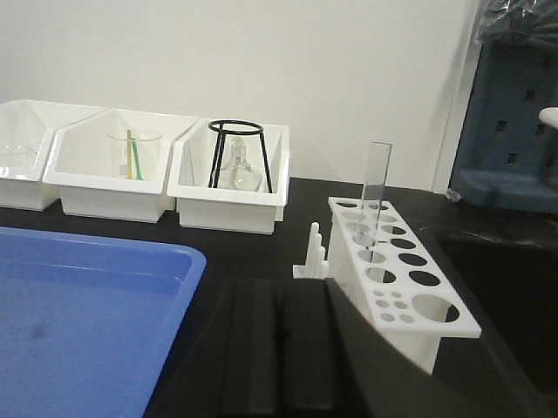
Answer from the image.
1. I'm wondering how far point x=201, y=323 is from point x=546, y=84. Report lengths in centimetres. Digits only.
70
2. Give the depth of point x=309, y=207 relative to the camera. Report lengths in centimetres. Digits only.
70
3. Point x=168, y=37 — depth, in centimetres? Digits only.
76
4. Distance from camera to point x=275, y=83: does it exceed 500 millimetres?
yes
